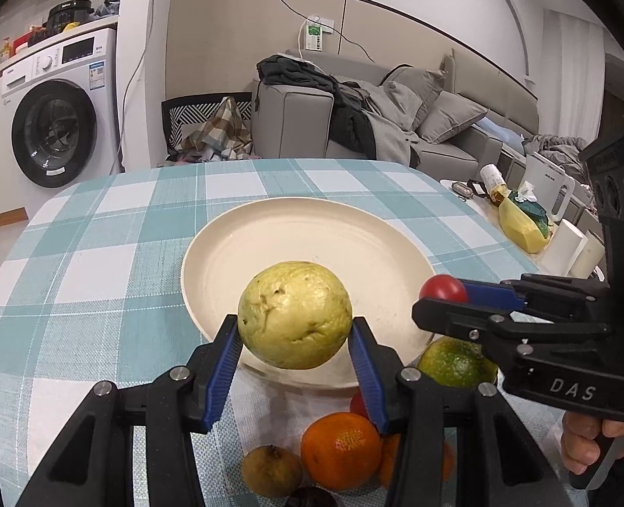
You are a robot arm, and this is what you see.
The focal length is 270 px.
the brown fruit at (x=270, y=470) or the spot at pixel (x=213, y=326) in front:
The brown fruit at (x=270, y=470).
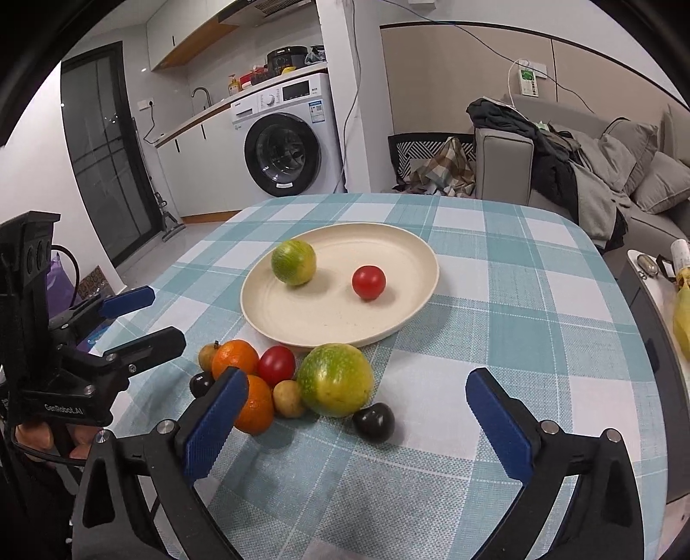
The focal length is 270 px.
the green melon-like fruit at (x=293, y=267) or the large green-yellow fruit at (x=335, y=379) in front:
The large green-yellow fruit.
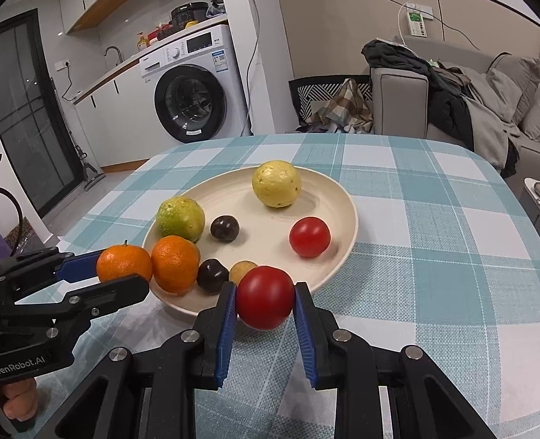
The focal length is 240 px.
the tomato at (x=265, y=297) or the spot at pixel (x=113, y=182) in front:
The tomato at (x=265, y=297).
